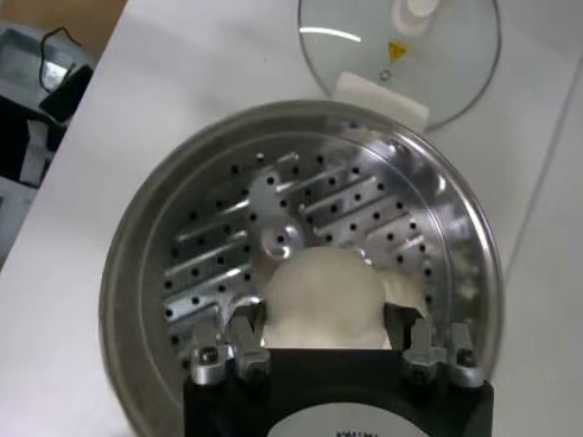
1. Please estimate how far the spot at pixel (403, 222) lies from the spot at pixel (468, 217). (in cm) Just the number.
7.7
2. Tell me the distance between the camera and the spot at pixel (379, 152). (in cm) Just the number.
35.6
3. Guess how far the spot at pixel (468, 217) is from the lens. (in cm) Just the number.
29.3
